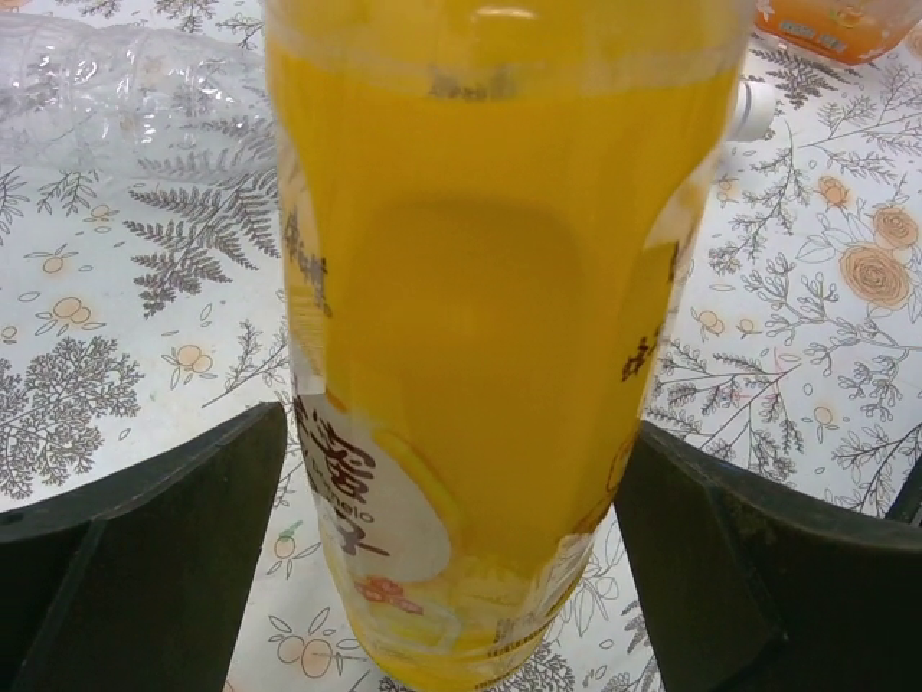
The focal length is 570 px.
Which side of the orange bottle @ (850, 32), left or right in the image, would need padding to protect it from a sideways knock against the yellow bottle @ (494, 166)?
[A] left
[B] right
A
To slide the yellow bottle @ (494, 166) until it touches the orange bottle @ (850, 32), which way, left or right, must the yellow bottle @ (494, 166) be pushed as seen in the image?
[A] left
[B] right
B
